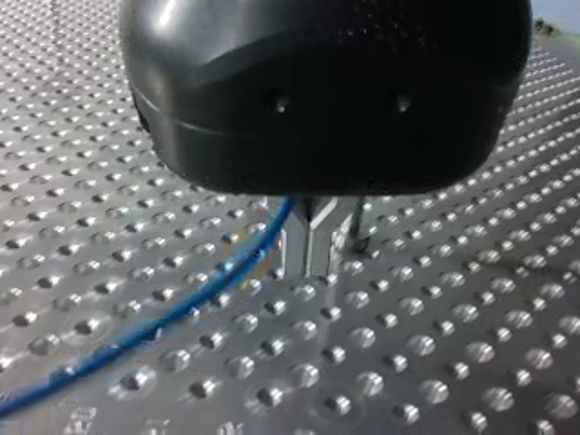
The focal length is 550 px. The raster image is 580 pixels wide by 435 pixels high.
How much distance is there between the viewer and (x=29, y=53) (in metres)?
0.396

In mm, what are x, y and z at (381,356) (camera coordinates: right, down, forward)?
(30, 45, 181)

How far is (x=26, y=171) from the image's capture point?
254 mm

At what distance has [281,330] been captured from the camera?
0.185 metres

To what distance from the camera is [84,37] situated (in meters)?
0.446

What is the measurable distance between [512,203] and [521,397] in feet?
0.448

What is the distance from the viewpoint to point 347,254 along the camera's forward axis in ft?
0.750

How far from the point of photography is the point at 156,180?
0.263 m

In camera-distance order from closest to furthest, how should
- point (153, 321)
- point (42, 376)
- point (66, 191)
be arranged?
point (42, 376) < point (153, 321) < point (66, 191)

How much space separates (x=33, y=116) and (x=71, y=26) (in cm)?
19.7

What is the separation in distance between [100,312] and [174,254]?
0.041 metres

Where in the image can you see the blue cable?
(174, 314)

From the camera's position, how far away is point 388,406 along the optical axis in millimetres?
163

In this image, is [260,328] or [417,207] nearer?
[260,328]

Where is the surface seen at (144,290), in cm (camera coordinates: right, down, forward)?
(-5.2, 2.6, 19.3)

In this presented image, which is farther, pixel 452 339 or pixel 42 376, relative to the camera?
pixel 452 339

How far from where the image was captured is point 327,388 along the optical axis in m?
0.166

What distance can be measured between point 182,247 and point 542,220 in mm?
178
